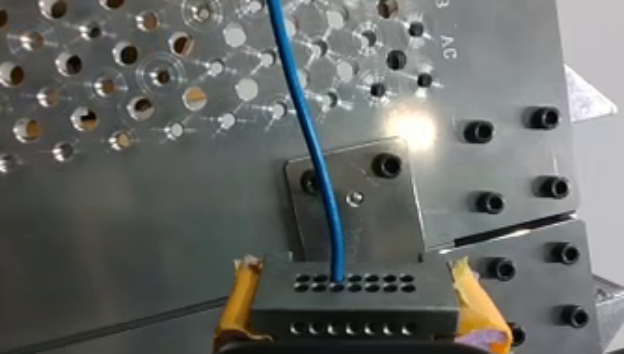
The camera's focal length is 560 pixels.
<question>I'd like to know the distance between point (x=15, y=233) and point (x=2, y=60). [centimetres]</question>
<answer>Just about 6.2 centimetres.</answer>
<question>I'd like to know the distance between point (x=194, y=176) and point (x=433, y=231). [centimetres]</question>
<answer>Just about 10.0 centimetres.</answer>
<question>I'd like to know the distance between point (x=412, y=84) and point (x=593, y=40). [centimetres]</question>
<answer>Just about 11.2 centimetres.</answer>
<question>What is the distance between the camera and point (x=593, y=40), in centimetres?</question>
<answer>Somewhere near 27.2 centimetres.</answer>
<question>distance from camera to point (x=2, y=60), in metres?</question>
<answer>Around 0.206 metres.</answer>
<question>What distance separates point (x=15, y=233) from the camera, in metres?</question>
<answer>I'd estimate 0.211 metres.</answer>
